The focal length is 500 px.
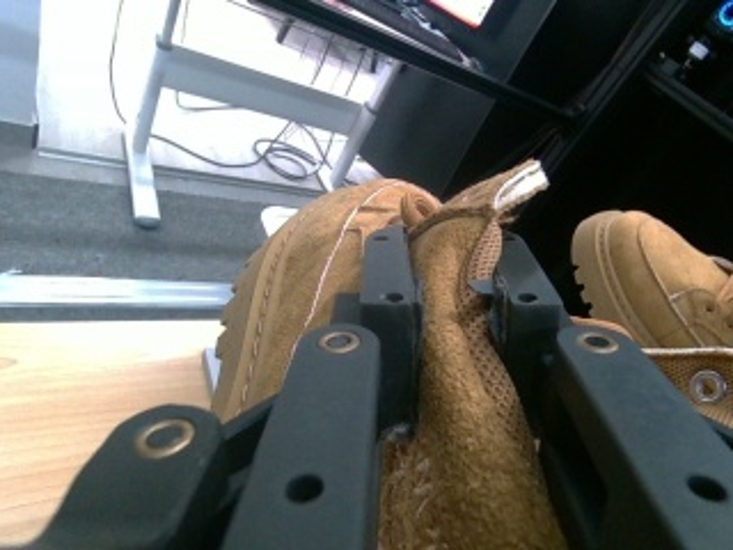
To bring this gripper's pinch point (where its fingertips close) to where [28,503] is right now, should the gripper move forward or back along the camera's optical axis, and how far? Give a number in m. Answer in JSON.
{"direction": "forward", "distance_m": 0.230}

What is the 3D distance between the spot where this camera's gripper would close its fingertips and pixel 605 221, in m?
0.352

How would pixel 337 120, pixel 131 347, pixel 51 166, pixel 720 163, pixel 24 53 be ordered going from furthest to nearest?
pixel 337 120
pixel 51 166
pixel 24 53
pixel 720 163
pixel 131 347

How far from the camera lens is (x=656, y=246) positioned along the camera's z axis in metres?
0.378

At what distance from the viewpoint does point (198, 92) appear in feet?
5.351

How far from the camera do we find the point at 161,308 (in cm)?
130.4

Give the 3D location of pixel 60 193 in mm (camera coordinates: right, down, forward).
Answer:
(-832, -223, 1427)

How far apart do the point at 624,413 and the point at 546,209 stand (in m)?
1.624

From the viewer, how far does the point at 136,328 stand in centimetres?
47.0

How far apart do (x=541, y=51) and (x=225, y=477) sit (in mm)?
1655

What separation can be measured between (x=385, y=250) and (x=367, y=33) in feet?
3.413

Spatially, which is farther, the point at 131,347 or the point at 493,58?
the point at 493,58

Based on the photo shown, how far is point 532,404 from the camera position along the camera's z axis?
3.35 inches

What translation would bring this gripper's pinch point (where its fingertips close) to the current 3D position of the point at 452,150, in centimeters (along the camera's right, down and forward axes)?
(30.6, -45.6, 170.4)

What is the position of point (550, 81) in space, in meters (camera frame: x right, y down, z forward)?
(0.571, -0.598, 1.487)

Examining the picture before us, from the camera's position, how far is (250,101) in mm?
1720

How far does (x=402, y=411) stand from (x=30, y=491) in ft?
1.179

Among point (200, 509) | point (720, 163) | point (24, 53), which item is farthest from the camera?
point (24, 53)

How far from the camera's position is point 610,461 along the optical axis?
56mm

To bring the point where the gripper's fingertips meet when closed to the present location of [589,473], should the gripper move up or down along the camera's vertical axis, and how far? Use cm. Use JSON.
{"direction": "down", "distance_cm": 3.3}

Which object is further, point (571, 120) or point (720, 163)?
point (571, 120)

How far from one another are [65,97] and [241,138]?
0.606 metres

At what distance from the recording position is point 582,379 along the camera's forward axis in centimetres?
6.5

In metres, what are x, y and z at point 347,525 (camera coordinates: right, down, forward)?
(-0.002, 0.024, 0.048)

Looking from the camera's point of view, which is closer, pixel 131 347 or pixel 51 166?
pixel 131 347

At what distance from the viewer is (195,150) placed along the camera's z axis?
188.1 cm

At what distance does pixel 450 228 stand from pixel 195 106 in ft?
7.248
